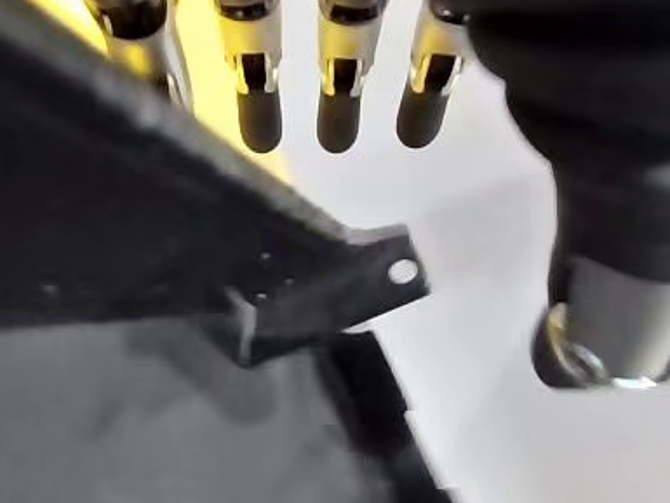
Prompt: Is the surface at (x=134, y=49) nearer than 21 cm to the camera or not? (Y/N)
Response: Y.

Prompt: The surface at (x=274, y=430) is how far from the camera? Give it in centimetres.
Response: Roughly 16.1 cm.

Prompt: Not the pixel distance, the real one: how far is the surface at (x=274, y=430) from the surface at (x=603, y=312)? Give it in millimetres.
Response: About 103 mm.

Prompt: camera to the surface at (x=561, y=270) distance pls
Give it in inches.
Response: About 4.1 in from the camera.

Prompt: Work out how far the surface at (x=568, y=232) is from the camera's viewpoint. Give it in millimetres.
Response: It's roughly 85 mm from the lens.

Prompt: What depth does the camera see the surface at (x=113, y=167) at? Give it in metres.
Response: I'd say 0.101 m.

